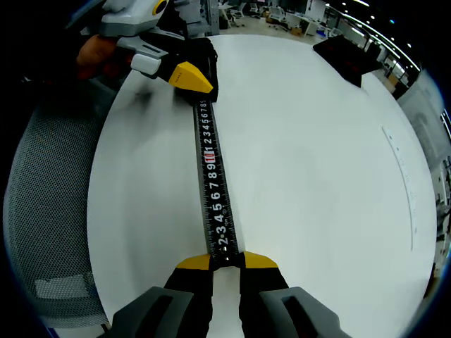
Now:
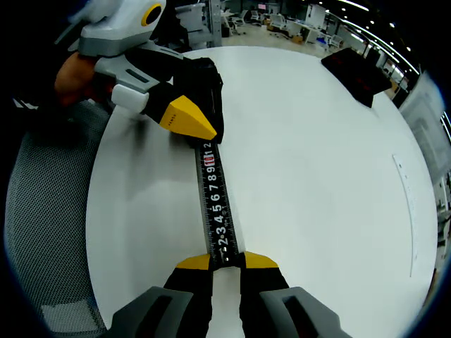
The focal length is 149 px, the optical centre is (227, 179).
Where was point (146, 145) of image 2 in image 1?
[152, 110]
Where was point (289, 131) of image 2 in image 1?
[277, 98]
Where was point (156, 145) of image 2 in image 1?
[160, 109]
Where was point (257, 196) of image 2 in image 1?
[247, 143]
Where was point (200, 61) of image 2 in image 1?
[199, 39]
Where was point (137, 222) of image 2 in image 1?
[138, 170]
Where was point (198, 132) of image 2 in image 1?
[198, 86]
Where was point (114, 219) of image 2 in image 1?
[117, 171]
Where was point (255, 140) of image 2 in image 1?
[246, 103]
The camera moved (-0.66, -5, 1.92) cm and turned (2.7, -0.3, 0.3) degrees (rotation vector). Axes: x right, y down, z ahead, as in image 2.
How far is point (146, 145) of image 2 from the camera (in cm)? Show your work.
In image 1: (152, 110)
Lens distortion: too large to triangulate
Depth by eye ~ 17.4 cm
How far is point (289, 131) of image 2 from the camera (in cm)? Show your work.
In image 1: (277, 98)
Lens distortion: too large to triangulate
Depth by eye ~ 18.0 cm
